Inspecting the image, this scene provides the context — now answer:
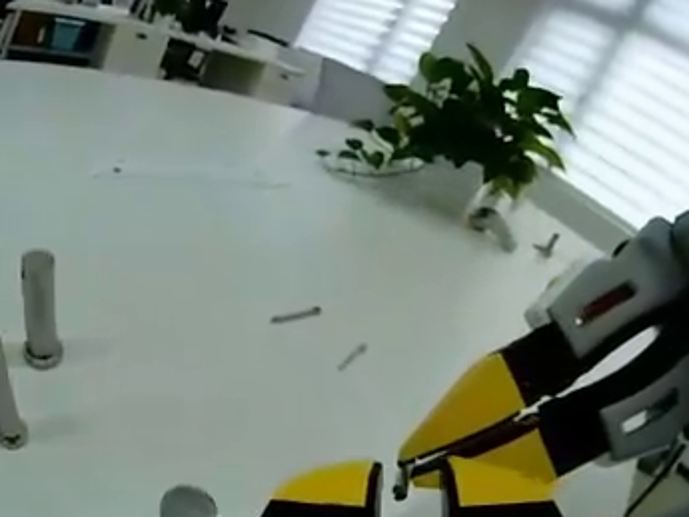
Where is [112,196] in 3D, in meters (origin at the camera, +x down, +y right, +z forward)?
(-0.063, -0.236, 0.379)

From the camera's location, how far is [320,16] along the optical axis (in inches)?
143.86

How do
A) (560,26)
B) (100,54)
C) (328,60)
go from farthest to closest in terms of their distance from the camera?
(100,54) > (560,26) > (328,60)

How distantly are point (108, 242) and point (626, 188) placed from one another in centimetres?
238.1

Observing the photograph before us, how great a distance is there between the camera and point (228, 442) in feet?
0.694

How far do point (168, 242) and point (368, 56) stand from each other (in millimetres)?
3345

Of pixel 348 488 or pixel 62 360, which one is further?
pixel 62 360

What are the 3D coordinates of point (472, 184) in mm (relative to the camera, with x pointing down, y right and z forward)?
(-155, 262, 837)

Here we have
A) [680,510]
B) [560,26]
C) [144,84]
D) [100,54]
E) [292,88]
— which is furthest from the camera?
[292,88]

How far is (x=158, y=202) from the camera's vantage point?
41.0 cm

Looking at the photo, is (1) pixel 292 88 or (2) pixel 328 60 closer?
(2) pixel 328 60

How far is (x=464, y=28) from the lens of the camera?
2.579 m

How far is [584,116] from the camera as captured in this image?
81.33 inches

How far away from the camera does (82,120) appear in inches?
20.12

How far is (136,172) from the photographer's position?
44.7cm

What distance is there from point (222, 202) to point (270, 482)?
34.2 cm

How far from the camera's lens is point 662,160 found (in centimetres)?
177.3

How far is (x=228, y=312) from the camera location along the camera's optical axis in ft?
1.021

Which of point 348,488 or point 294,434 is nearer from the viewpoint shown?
point 348,488

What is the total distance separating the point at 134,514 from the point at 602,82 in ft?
8.765

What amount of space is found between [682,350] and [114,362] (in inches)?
11.26

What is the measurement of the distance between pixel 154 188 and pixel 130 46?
96.04 inches

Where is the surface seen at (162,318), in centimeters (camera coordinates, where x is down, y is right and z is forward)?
(4.0, -12.8, 27.4)
